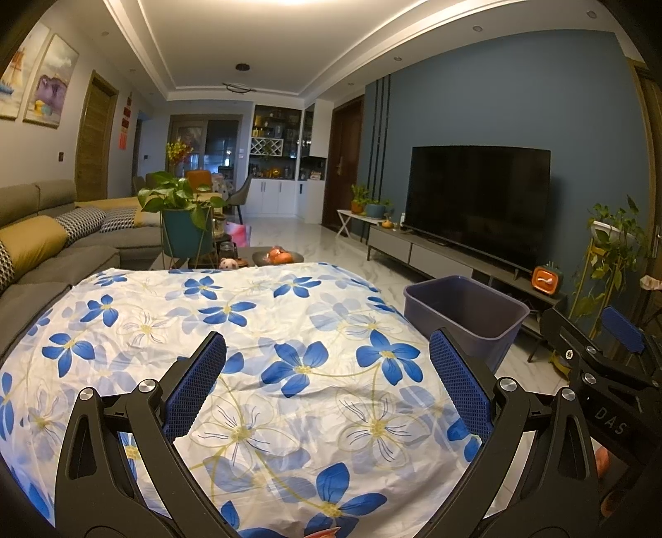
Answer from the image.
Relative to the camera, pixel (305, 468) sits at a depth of 176 millimetres.
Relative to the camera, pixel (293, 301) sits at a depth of 431 millimetres.
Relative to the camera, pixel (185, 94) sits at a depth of 3335 millimetres.
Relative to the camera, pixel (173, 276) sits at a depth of 500 millimetres.
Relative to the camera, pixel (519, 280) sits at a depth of 1247 millimetres.
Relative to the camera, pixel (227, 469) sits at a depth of 156 millimetres.
